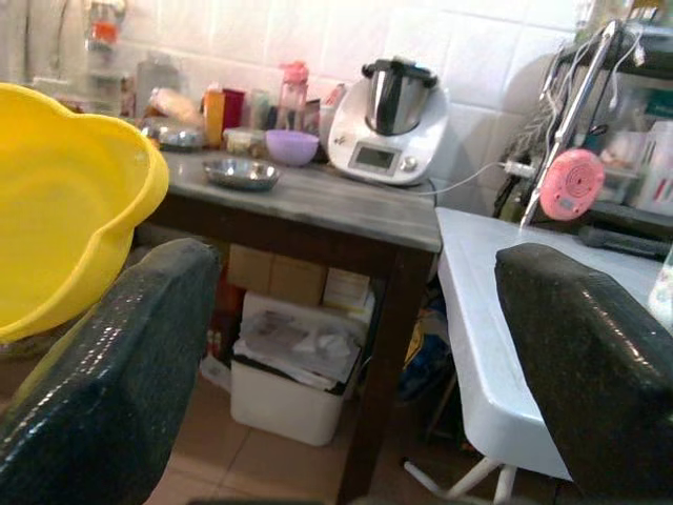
The spot at pixel (333,484) has a depth from the camera of 1019 mm.
distance from the spot at pixel (333,484) to the spot at pixel (312,163) is roughly 821 mm
Checking the spot at pixel (330,423) against the spot at pixel (118,96), the farther from the camera turns out to be the spot at pixel (118,96).
The range from the camera to the spot at pixel (586,427) is 69 mm.
The distance from the camera to the spot at pixel (42,165) is 178 mm.
